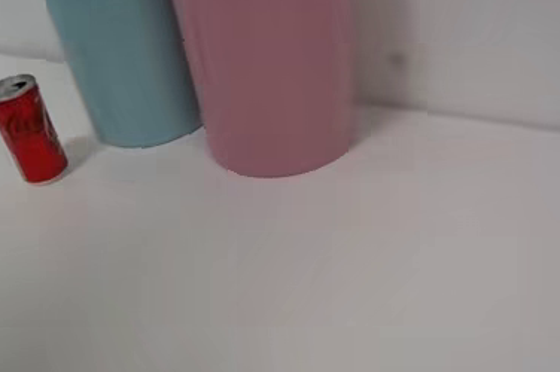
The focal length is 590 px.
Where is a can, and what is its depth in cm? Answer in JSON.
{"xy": [27, 128], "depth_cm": 57.3}
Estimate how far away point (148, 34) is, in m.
0.56
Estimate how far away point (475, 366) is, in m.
0.36
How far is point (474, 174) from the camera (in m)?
0.50
